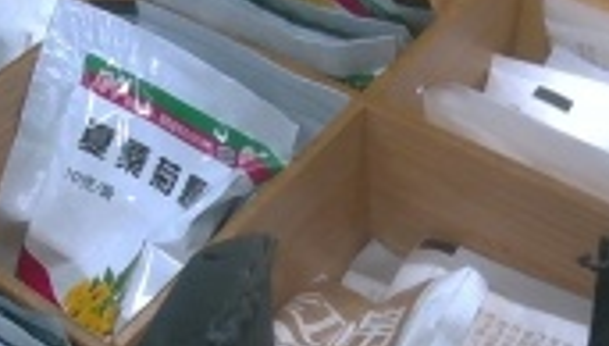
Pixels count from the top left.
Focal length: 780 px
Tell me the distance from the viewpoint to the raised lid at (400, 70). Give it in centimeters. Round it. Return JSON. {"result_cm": null}
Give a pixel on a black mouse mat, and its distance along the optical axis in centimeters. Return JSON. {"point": null, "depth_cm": null}
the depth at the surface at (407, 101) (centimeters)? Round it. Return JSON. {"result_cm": 16}
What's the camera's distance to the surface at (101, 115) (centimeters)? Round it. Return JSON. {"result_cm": 17}
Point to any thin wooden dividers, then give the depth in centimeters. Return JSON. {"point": [322, 176], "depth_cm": 15}
